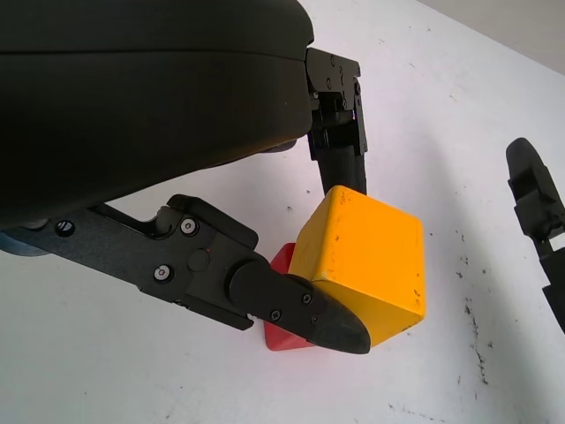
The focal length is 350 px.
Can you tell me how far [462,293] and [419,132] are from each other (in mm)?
154

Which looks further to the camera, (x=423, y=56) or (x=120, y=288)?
(x=423, y=56)

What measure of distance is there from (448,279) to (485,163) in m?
0.146

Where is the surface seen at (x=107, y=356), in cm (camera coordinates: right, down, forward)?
(-8.7, 7.3, 17.1)

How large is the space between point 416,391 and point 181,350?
14.3cm

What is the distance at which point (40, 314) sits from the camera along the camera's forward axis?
170 millimetres

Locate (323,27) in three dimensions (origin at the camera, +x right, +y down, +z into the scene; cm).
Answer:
(4.4, -19.0, 36.1)

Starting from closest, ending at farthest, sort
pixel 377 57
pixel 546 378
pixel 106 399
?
pixel 106 399 → pixel 546 378 → pixel 377 57

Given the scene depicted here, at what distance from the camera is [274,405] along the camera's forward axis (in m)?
0.184

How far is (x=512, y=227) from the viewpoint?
0.309 meters

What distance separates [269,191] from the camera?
0.249m

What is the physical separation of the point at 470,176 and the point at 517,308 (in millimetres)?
122

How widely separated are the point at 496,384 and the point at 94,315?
0.253 metres

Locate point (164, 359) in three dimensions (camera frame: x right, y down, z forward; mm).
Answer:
(-61, 78, 179)

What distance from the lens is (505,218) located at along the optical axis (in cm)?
31.1

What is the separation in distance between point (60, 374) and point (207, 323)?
72mm

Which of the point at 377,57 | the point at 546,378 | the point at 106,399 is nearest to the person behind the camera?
the point at 106,399

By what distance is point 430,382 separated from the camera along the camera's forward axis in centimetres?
21.7

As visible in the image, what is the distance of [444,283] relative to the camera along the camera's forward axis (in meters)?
0.258

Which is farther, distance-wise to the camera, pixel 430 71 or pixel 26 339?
pixel 430 71

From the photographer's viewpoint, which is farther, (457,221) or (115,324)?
(457,221)

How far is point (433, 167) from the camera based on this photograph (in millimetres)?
314

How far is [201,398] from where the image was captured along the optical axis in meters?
0.175
